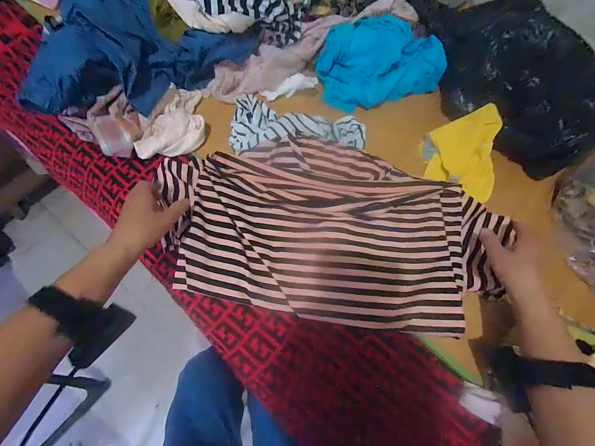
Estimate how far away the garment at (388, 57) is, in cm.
54.3
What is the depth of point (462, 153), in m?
0.452
